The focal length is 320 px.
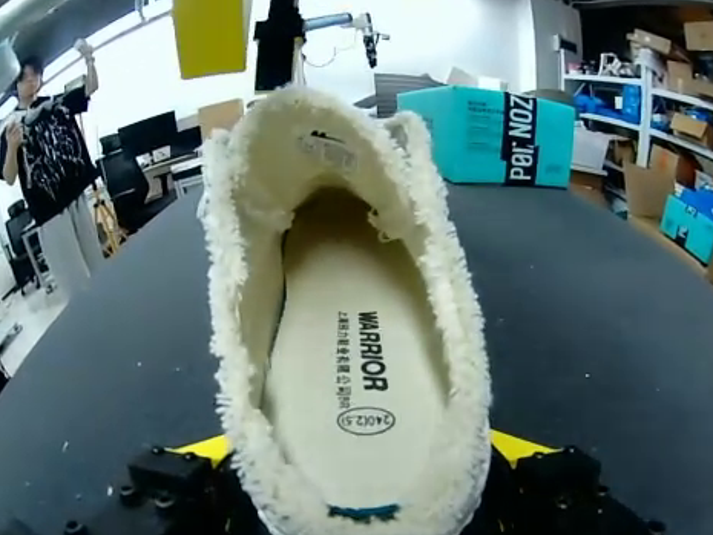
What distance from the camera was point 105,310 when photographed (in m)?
0.210

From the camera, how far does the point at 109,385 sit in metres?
0.135

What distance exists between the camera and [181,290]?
22.3 cm

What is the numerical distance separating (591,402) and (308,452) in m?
0.124

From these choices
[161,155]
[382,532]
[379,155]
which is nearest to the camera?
[382,532]

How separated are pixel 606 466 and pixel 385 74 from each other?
10.813 feet

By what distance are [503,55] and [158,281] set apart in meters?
3.975

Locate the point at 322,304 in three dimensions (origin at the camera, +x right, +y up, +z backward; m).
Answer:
(-0.014, -0.015, -0.130)

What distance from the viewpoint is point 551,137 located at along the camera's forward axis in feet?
1.332

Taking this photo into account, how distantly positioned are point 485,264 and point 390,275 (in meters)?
0.112

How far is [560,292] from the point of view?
18.6cm

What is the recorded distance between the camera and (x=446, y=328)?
0.263 ft

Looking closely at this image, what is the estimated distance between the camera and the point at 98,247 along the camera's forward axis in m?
1.445

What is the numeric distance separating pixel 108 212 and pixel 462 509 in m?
2.866

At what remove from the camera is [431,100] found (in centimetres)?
45.9

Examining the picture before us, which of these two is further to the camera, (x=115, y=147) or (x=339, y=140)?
(x=115, y=147)

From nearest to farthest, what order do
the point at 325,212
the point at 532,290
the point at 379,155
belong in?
the point at 379,155 < the point at 325,212 < the point at 532,290

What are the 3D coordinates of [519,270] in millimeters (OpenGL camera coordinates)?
(118, 1, -214)

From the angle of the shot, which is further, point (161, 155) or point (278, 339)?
point (161, 155)

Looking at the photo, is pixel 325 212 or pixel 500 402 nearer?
pixel 500 402

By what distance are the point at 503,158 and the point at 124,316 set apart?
0.489m

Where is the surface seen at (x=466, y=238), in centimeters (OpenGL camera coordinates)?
(9.4, 2.7, -26.5)

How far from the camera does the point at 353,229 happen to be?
0.161 meters
